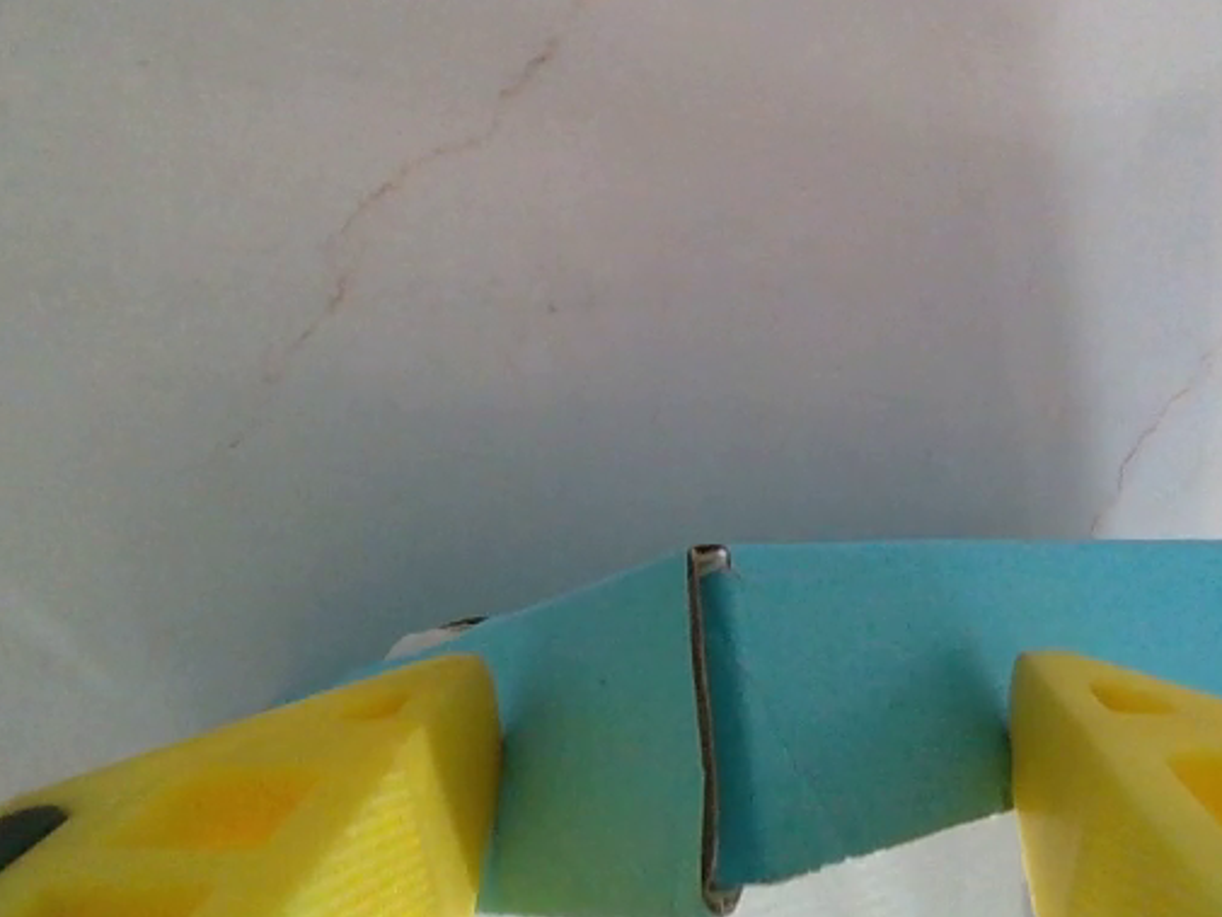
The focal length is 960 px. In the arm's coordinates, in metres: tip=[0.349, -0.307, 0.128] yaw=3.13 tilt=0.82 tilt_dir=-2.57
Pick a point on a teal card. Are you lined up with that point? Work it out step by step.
Teal card: at (877, 666)
Going straight down, the gripper lands at: (748, 703)
Gap right in the image ≈ 0.007 m
Gap up in the image ≈ 0.005 m
Image right, in the arm's axes = (cos(yaw), sin(yaw)) = (cos(3.13), sin(3.13)) = (-1.000, 0.012)
Image up, in the arm's axes = (-sin(yaw), cos(yaw)) = (-0.012, -1.000)
Move = gap right · image right + gap up · image up = 0.007 · (-1.000, 0.012) + 0.005 · (-0.012, -1.000) = (-0.007, -0.005) m
New position = tip + move = (0.349, -0.307) + (-0.007, -0.005) = (0.342, -0.312) m
Length of the move = √((-0.007)² + (-0.005)²) = 0.009 m
Lined up (within 0.02 m)? 0.009 < 0.02, so yes
